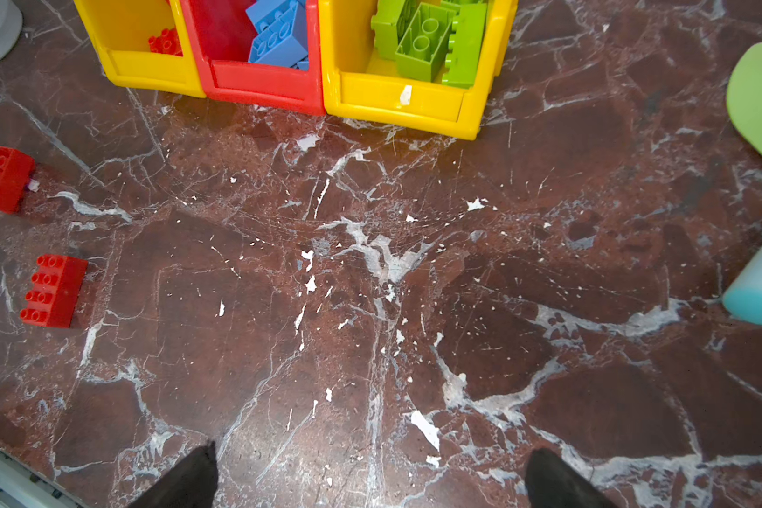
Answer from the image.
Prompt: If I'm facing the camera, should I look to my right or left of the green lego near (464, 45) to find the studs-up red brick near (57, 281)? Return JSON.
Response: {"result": "right"}

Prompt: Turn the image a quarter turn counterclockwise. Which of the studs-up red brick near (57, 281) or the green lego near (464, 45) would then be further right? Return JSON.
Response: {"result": "the studs-up red brick"}

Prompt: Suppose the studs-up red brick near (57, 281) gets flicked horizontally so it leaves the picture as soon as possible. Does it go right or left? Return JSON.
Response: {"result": "left"}

